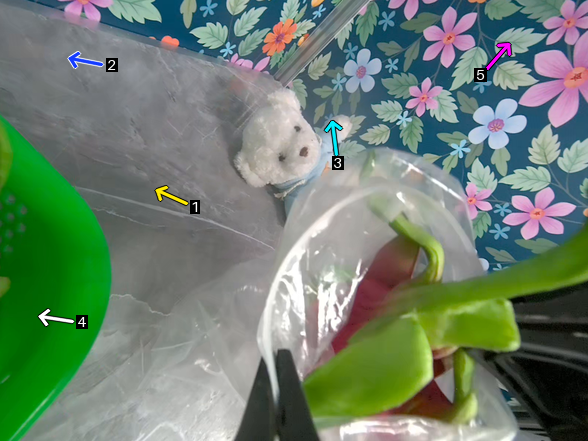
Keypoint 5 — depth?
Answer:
49.0 centimetres
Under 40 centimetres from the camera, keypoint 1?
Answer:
Yep
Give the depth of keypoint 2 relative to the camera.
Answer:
25.3 centimetres
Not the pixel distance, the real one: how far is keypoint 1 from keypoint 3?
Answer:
31.8 centimetres
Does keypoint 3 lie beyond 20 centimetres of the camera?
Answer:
Yep
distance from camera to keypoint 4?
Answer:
11.4 centimetres
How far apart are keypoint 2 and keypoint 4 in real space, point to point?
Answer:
27.6 centimetres
